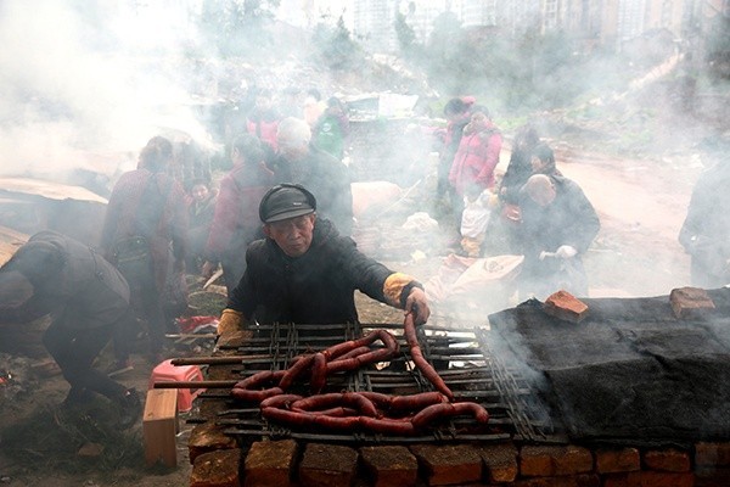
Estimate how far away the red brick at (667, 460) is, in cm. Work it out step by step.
Endpoints: (642, 458), (691, 462)
Real size ~ 21.1 cm
Size in the image = sqrt((691 - 642)**2 + (462 - 458)**2) = 49 px
Focal length ~ 590 px
Distance from the camera = focal length * real size / size in the image = 590 * 21.1 / 49 = 254.1 cm
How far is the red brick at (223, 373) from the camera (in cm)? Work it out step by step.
Endpoints: (206, 372), (239, 372)
Real size ~ 17.8 cm
Size in the image = 239 - 206 = 33 px
Distance from the camera = focal length * real size / size in the image = 590 * 17.8 / 33 = 318.2 cm
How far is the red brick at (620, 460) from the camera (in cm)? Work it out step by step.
Endpoints: (595, 461), (640, 458)
Real size ~ 19.6 cm
Size in the image = sqrt((640 - 595)**2 + (461 - 458)**2) = 45 px
Distance from the camera = focal length * real size / size in the image = 590 * 19.6 / 45 = 257.0 cm
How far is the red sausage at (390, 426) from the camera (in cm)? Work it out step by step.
Endpoints: (359, 424), (415, 428)
Real size ~ 24.5 cm
Size in the image = sqrt((415 - 359)**2 + (428 - 424)**2) = 56 px
Distance from the camera = focal length * real size / size in the image = 590 * 24.5 / 56 = 258.1 cm
